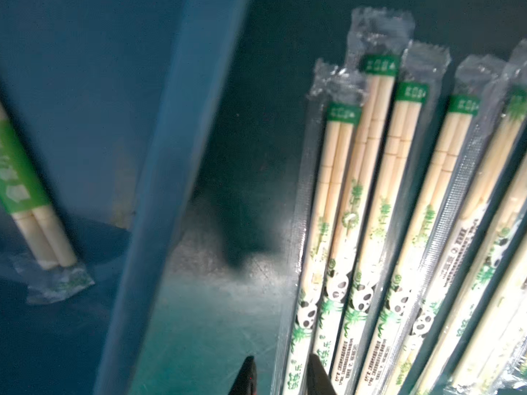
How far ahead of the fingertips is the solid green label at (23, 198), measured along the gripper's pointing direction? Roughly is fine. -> About 2 centimeters
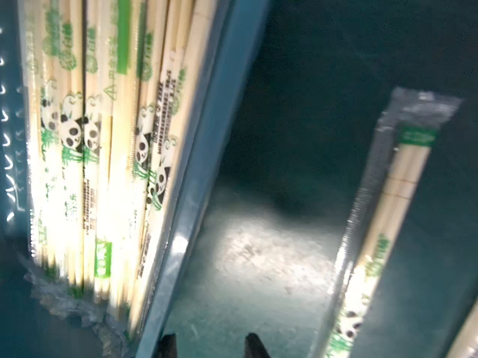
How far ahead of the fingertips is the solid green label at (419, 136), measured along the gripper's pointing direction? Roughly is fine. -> About 3 centimeters
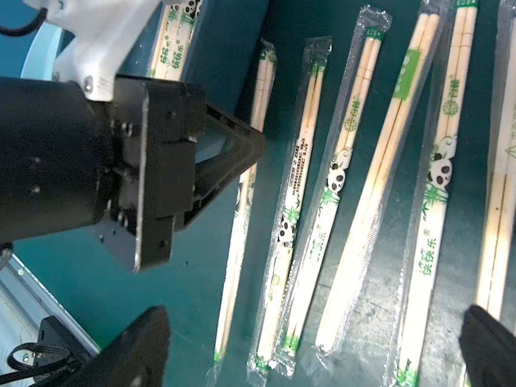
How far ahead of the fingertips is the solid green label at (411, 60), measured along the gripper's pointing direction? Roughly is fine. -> About 13 centimeters
